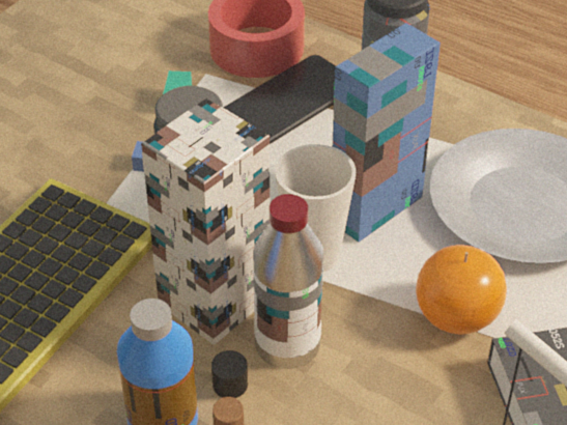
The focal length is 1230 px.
farther item, the plate at (527, 195) vs the bottle at (287, 285) ... plate
the spot at (128, 47) depth from viewpoint (m) ... 1.3
viewer distance to the spot at (337, 21) (m) ... 2.4
